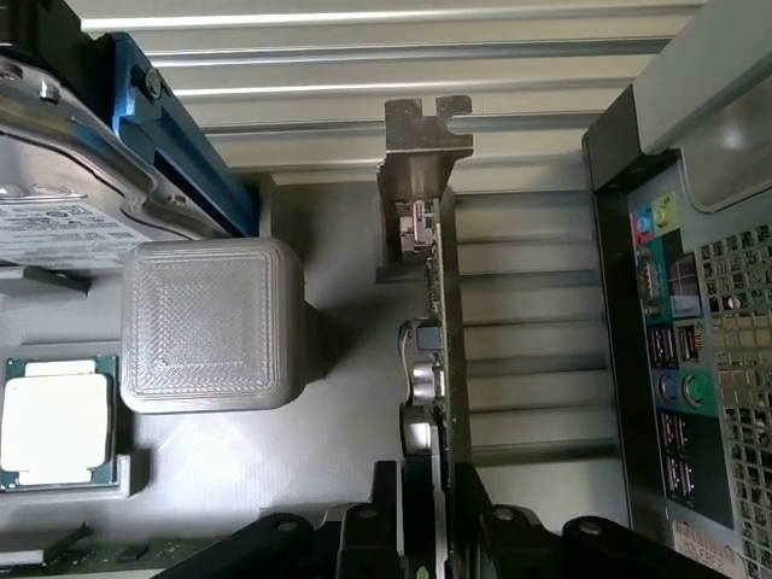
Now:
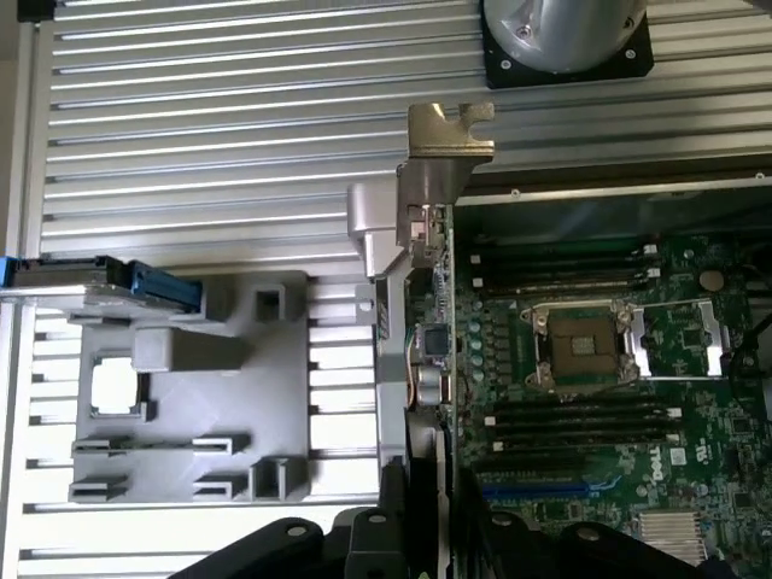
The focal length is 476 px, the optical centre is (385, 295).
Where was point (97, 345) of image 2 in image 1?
[16, 334]
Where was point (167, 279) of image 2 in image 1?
[203, 144]
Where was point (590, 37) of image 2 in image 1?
out of view
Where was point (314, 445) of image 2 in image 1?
hidden
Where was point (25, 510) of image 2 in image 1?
out of view
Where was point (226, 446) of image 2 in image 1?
hidden
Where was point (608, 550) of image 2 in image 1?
on the gripper
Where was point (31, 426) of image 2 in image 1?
out of view
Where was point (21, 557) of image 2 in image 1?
out of view
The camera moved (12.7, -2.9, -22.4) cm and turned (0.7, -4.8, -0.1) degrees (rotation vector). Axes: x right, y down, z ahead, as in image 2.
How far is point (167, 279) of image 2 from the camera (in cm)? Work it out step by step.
Same point in image 1: (203, 144)
Lens distortion: small
Without the rotation = (203, 144) rotated by (-0.7, 4.8, 0.1) degrees = (248, 154)
Parallax in y = 154 - 279 = -125 px
Pixels from centre = 154 - 295 = -141 px
Depth = (focal length × move down - pixels from centre × move ahead) / parallax = (476 × (-2.9) - (-141) × (-22.4)) / (-125) = (-1380.4 - 3158.4) / (-125) = -4538.8 / (-125) = 36.3 cm
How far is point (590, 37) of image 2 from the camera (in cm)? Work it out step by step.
Same point in image 1: out of view, so can't triangulate
Estimated depth ≈ 42.0 cm
